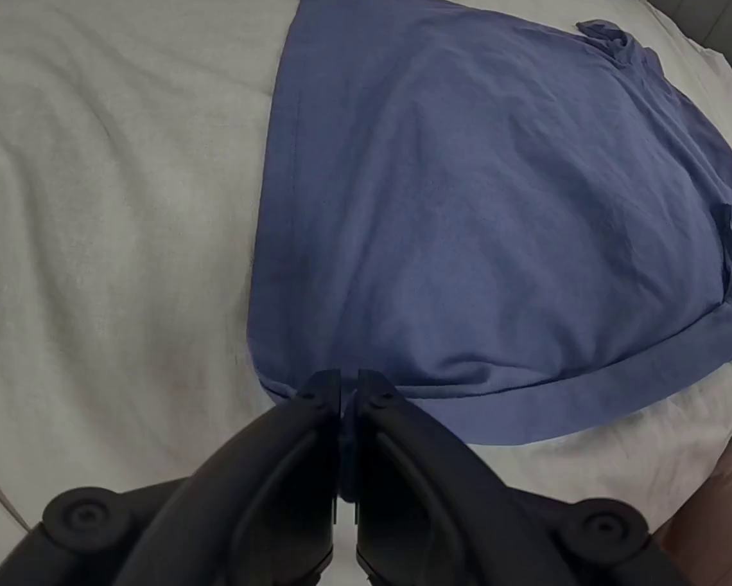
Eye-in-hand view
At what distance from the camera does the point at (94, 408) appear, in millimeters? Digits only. 142
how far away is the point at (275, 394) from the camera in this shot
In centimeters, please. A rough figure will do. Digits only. 16
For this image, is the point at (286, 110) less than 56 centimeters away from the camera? Yes
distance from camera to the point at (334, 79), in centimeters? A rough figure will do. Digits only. 25
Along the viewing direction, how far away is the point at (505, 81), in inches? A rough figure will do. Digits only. 12
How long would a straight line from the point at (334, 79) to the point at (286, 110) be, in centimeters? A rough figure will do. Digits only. 5
